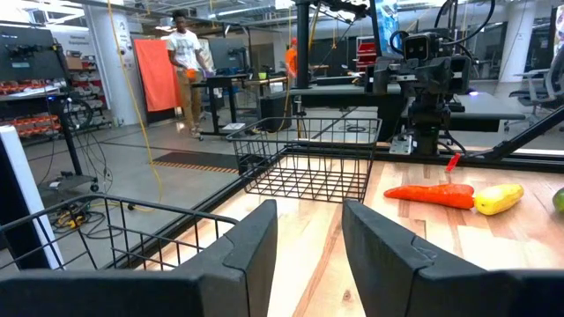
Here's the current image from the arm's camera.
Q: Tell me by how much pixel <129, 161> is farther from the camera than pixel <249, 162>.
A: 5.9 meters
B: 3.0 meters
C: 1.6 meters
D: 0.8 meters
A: B: 3.0 meters
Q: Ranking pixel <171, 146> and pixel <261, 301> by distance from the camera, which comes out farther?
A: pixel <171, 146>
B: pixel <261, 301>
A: A: pixel <171, 146>
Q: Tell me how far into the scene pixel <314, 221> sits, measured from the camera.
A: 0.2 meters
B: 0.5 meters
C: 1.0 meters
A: B: 0.5 meters
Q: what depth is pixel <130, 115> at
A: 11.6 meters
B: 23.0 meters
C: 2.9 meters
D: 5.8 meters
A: D: 5.8 meters
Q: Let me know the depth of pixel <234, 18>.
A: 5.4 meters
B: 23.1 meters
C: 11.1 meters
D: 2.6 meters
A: A: 5.4 meters
